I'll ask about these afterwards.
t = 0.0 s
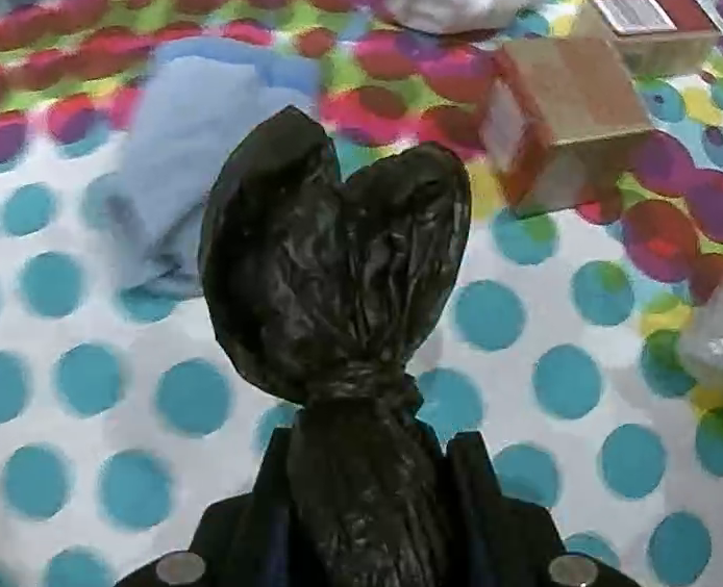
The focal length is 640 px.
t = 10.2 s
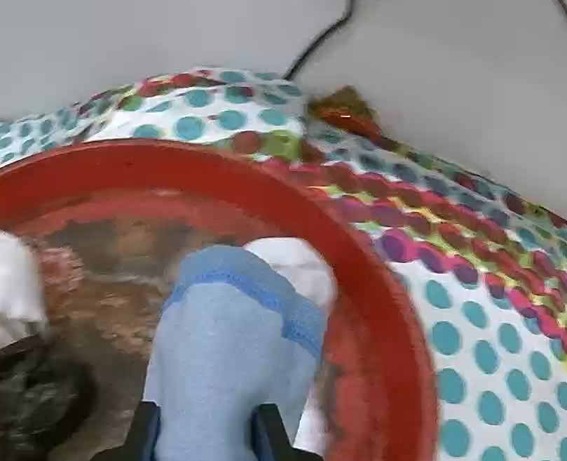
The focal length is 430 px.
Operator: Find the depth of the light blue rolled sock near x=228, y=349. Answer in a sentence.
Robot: In camera coordinates, the light blue rolled sock near x=228, y=349 has a depth of 11.0 cm.
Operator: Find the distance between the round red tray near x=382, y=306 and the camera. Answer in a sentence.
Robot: Along the camera's viewing axis, the round red tray near x=382, y=306 is 24.3 cm out.
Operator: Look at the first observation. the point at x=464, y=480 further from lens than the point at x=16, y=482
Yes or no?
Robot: No
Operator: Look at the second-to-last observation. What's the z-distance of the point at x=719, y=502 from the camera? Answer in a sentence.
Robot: The camera is separated from the point at x=719, y=502 by 18.1 cm.
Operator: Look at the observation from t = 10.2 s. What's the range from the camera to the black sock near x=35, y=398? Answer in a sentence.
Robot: The black sock near x=35, y=398 lies at roughly 16.0 cm from the camera.
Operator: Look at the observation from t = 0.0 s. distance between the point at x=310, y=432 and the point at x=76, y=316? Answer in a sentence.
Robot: The distance of the point at x=310, y=432 from the point at x=76, y=316 is about 12.7 cm.
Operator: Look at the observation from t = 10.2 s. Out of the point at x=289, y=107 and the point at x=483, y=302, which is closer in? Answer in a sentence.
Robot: From the camera's viewpoint, the closer of the point at x=289, y=107 and the point at x=483, y=302 is the point at x=483, y=302.
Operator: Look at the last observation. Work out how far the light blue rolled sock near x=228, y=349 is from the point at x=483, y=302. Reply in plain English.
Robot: Straight-line distance, the light blue rolled sock near x=228, y=349 to the point at x=483, y=302: 25.6 cm.
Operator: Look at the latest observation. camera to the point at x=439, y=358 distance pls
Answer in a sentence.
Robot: The distance from the camera to the point at x=439, y=358 comes out to 25.9 cm.
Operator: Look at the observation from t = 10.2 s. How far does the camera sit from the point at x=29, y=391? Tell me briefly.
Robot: The camera depth at the point at x=29, y=391 is 16.1 cm.
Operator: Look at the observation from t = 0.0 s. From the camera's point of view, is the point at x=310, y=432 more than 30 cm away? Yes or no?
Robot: No
